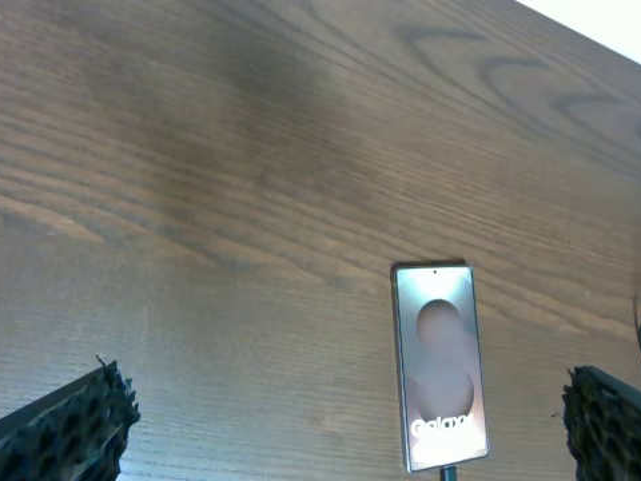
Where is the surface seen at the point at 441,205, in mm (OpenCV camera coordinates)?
(110, -32, 391)

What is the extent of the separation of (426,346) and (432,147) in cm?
18.0

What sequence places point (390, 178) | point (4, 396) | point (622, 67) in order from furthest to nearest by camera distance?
1. point (622, 67)
2. point (390, 178)
3. point (4, 396)

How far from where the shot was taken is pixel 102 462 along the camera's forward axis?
0.280ft

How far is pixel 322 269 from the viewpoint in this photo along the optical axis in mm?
343

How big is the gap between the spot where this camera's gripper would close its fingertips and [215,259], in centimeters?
23.6

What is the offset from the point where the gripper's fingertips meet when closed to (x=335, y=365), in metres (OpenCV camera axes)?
(0.009, 0.062, 0.239)

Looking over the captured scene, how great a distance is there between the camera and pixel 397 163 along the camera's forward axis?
1.253ft

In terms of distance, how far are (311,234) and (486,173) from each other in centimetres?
19.3

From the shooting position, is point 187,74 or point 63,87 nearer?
point 63,87

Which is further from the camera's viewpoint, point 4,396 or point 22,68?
point 22,68

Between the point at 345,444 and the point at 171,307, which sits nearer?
the point at 171,307

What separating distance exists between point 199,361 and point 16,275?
125 mm

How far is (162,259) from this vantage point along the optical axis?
0.305m

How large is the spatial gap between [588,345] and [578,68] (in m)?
0.315

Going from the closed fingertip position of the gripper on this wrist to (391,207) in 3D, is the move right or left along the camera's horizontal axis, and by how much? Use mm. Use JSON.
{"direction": "right", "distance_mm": 59}

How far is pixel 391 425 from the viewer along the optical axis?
34.1 centimetres

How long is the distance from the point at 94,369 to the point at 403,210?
261mm

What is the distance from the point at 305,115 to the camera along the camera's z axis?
14.16 inches

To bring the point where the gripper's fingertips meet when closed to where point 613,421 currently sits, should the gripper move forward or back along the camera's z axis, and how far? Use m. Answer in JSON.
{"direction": "back", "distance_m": 0.020}

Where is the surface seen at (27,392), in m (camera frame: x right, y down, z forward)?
(-0.177, 0.092, 0.267)

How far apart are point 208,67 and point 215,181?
91 mm

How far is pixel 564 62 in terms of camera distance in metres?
0.482

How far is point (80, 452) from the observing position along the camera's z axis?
0.260ft

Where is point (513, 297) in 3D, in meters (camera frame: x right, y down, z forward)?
(0.183, 0.054, 0.402)

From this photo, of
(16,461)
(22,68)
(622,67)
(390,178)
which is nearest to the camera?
(16,461)

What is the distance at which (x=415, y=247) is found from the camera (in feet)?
1.229
